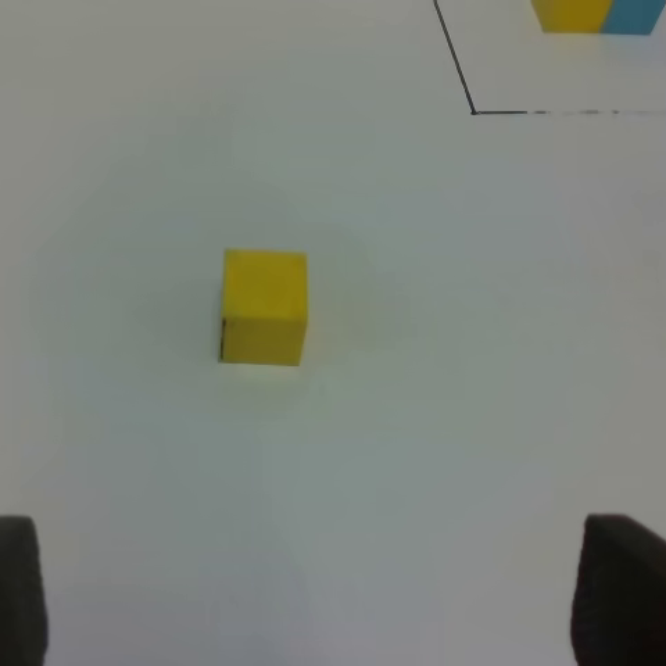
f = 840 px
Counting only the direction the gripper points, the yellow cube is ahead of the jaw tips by 0.247 m.
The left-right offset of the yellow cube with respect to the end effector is 0.016 m to the left.
